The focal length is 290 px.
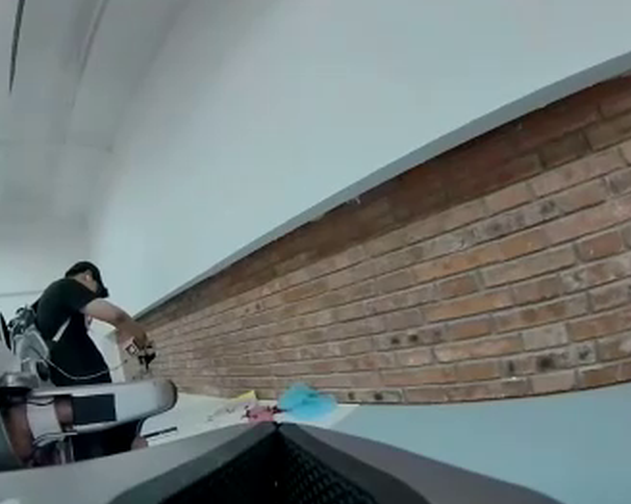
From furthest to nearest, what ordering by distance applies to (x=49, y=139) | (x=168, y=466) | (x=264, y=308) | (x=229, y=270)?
(x=49, y=139), (x=229, y=270), (x=264, y=308), (x=168, y=466)

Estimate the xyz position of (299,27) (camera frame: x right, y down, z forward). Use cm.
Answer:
(-3.7, -75.6, 87.7)

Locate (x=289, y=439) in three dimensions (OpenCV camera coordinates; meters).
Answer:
(-0.008, 0.065, 0.088)

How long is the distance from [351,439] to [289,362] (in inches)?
42.59

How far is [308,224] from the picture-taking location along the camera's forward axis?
103.0cm

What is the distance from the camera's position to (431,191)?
0.767 meters

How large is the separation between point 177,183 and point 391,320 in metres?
1.228

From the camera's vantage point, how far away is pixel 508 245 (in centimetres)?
64.9

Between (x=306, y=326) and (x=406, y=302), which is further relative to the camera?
(x=306, y=326)

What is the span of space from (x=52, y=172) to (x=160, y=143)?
1.992 metres

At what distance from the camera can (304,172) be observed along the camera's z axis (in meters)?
0.876

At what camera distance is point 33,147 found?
6.412 ft

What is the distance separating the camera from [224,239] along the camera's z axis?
1.148 metres

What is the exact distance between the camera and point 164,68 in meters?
1.567

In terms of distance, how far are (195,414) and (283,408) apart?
1.654ft

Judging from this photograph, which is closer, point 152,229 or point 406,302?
point 406,302

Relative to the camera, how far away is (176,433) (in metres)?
0.892

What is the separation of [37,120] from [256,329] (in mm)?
2587

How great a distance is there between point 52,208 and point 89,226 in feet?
1.864

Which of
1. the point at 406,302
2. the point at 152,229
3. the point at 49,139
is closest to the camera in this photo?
the point at 406,302

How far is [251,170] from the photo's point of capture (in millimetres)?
1030

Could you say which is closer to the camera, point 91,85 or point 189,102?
point 189,102

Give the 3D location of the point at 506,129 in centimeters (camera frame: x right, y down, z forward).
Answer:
(46.6, -30.5, 64.3)
